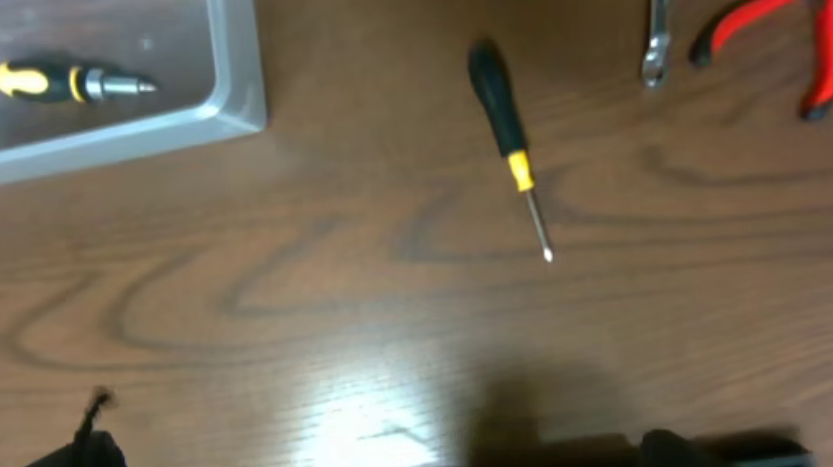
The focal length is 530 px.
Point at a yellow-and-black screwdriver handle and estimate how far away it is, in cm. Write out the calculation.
Position in the image: (46, 82)
Opposite edges: (42, 61), (42, 102)
Size in pixels = 102 - 61 = 41 px
Actual size: about 3.0 cm
Distance = focal length * actual size / size in pixels = 530 * 3.0 / 41 = 38.8 cm
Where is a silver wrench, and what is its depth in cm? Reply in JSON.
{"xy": [655, 59], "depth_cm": 33.9}
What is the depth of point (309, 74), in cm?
37.8
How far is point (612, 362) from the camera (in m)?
0.36
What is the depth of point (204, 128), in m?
0.33
